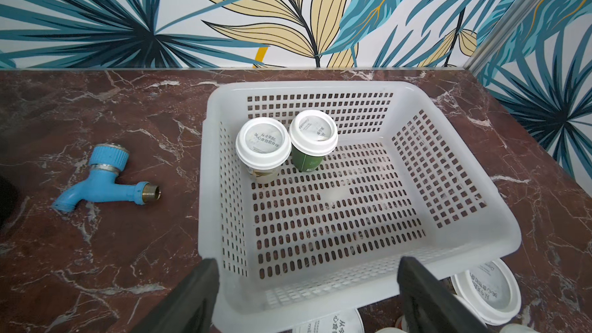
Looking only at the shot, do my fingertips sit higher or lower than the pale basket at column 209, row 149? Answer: Lower.
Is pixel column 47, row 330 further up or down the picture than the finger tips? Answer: Down.
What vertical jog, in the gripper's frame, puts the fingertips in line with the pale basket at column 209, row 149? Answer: 0.032 m down.
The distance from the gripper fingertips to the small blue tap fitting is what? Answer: Approx. 0.319 m.
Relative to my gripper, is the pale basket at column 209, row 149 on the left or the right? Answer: Left.
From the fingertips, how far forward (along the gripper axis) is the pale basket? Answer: Approx. 0.152 m.
